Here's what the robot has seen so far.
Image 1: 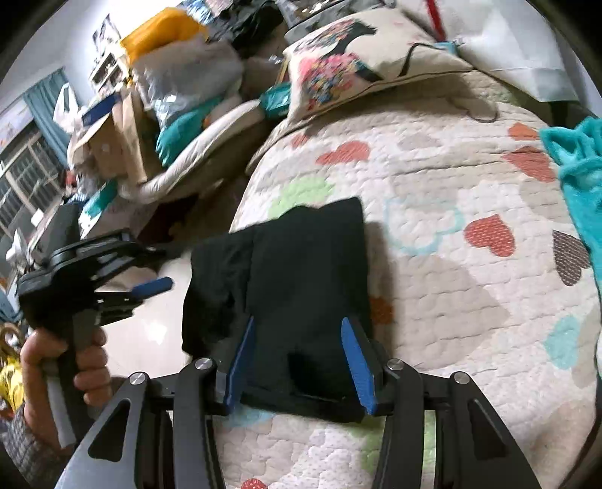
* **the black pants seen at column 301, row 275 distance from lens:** 173 millimeters
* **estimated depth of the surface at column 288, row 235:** 202 millimeters
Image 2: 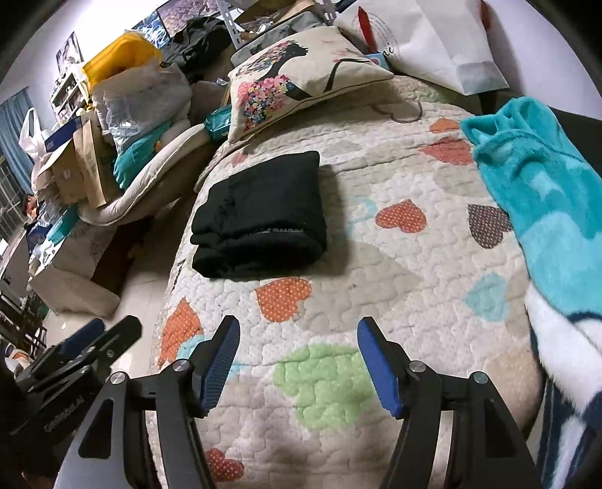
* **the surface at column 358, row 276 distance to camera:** 237 millimeters
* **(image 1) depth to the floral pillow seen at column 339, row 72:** 319 millimeters
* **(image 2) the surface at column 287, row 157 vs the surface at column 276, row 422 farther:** the surface at column 287, row 157
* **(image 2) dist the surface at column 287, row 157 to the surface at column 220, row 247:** 168 millimeters
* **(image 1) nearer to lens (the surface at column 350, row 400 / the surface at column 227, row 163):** the surface at column 350, row 400
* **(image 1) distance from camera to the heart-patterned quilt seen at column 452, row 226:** 211 millimeters
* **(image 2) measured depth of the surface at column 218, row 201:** 293 millimeters
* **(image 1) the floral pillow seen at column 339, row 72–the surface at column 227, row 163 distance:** 354 millimeters
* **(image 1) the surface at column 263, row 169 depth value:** 444 millimeters
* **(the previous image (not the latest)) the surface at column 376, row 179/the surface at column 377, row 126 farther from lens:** the surface at column 377, row 126
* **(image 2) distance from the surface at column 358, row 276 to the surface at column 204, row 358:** 187 millimeters
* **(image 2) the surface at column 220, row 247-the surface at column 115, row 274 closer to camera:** the surface at column 220, row 247
